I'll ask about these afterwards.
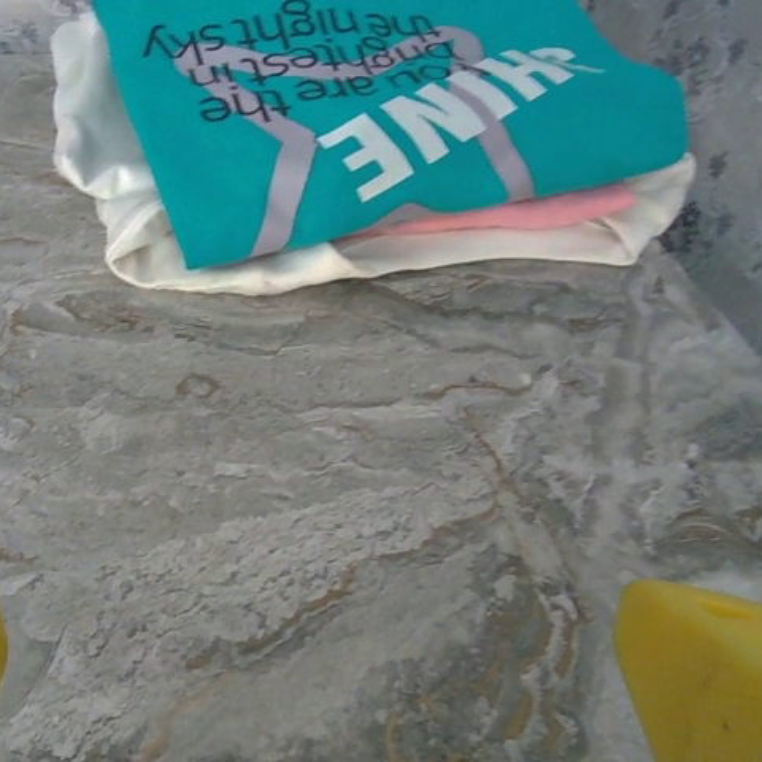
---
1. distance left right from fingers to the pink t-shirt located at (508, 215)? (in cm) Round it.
9 centimetres to the right
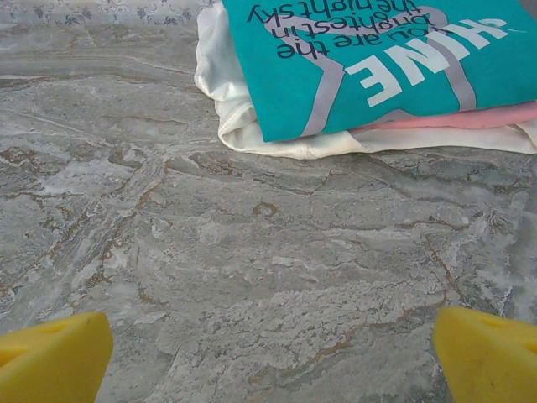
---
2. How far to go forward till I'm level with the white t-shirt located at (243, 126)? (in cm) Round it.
16 centimetres
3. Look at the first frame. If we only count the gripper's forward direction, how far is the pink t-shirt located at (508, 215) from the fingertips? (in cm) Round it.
21 centimetres
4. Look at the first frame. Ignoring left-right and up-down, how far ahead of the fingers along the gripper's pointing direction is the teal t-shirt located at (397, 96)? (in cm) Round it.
20 centimetres
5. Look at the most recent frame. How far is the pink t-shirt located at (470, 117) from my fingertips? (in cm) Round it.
22 centimetres
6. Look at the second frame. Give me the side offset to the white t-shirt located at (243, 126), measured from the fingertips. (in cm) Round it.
2 centimetres to the left
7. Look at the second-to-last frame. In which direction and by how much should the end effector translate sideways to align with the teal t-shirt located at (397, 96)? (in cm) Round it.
4 centimetres to the right
